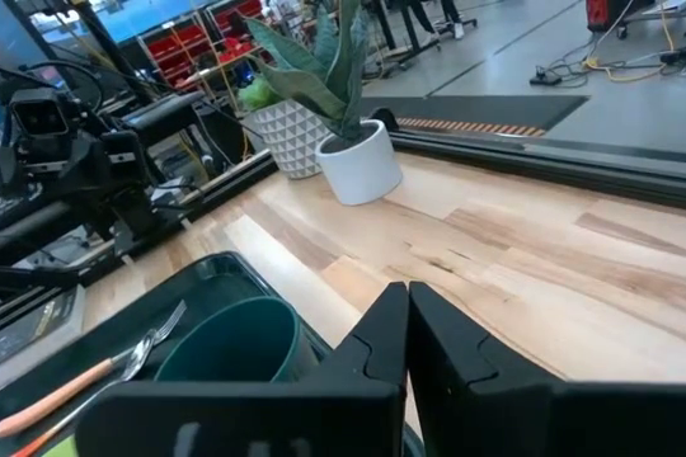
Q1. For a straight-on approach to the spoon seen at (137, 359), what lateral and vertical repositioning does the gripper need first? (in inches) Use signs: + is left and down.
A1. +8.9, +7.6

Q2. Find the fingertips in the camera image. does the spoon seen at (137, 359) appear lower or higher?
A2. lower

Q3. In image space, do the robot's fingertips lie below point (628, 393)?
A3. no

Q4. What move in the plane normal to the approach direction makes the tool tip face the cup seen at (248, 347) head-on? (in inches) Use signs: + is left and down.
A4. +3.1, +3.5

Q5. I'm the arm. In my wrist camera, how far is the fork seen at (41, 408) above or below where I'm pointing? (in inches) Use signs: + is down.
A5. +8.8

